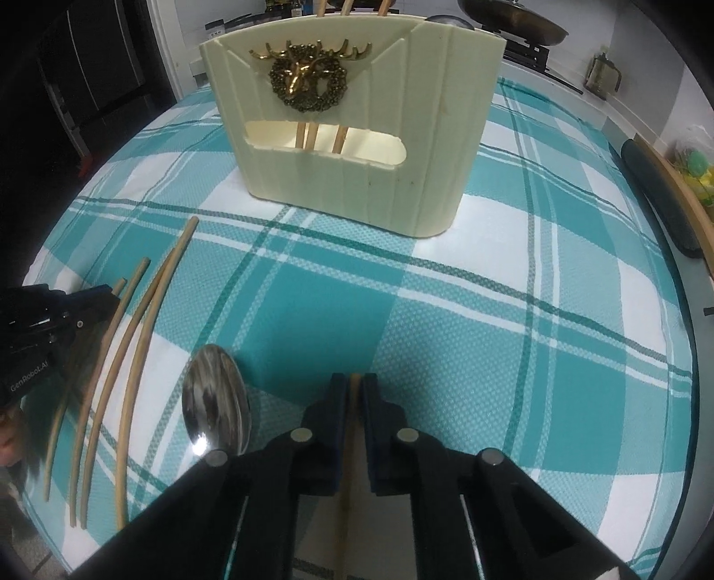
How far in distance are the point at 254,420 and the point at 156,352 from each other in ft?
0.25

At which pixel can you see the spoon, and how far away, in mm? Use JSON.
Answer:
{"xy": [216, 401], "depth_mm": 100}

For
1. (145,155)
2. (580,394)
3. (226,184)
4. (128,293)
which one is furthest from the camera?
(145,155)

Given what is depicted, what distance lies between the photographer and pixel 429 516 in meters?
0.04

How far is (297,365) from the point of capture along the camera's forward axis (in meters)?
0.13

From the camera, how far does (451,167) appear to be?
0.11 meters

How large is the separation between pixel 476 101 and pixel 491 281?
10.0 centimetres

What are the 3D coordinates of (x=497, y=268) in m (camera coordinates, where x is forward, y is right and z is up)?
(0.149, 0.088, 0.024)

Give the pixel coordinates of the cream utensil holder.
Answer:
(352, 133)

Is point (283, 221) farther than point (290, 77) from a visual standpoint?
Yes

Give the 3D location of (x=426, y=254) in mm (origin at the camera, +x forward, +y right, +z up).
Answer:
(155, 44, 32)

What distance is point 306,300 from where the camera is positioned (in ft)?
0.47

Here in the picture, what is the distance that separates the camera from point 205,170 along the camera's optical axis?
20.7 centimetres

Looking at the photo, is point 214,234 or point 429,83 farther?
point 214,234

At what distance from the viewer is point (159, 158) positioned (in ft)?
0.77

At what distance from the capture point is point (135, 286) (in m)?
0.15

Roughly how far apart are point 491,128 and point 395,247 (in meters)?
0.23

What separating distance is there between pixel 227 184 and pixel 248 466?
20.9 cm

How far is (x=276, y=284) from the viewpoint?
148mm
